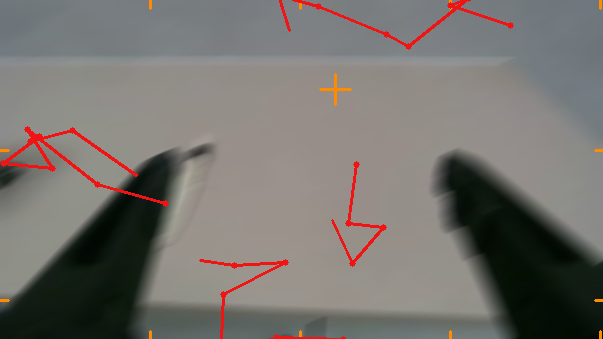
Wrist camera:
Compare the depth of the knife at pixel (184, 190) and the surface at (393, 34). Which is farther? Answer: The surface at (393, 34).
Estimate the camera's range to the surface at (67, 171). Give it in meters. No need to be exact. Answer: 0.43 meters.
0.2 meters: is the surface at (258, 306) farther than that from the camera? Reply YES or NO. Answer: YES.
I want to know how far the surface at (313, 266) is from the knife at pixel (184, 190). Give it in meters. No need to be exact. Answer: 0.18 meters.
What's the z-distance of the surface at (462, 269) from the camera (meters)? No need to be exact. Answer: 0.35 meters.
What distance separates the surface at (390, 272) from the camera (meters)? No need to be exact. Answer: 0.34 meters.
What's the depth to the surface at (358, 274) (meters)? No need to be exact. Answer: 0.34 meters.
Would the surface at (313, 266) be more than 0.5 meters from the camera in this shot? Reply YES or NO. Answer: NO.
